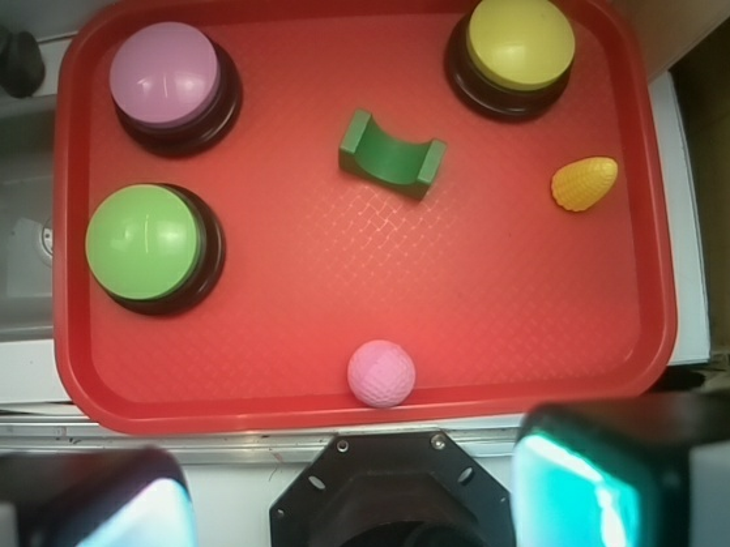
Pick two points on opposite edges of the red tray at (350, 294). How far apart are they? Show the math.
Actual size ~ 41.8 cm
Opposite edges: (55, 217), (665, 217)
Size in the image = 665 - 55 = 610 px
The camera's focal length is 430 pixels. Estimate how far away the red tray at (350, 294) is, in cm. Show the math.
Distance = focal length * actual size / size in the image = 430 * 41.8 / 610 = 29.5 cm
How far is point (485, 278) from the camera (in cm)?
29.5
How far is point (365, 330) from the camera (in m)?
0.292
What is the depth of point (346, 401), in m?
0.282
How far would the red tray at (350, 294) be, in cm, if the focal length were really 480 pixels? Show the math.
Distance = focal length * actual size / size in the image = 480 * 41.8 / 610 = 32.9 cm
